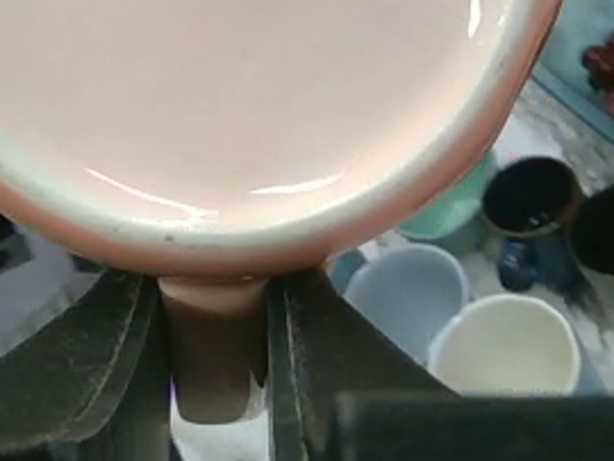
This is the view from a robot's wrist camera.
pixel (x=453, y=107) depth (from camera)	9.5 centimeters.
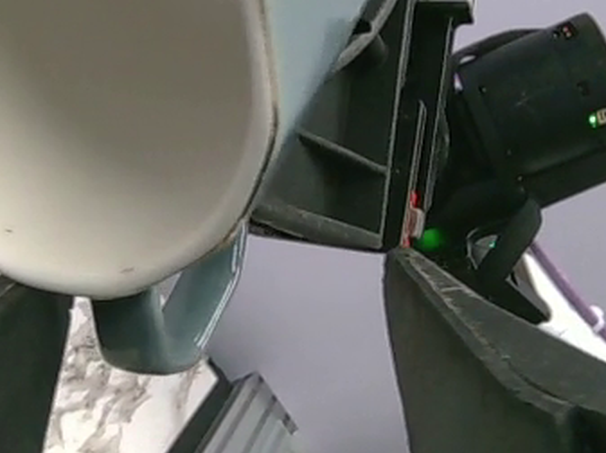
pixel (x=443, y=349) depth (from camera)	10.5 centimeters.
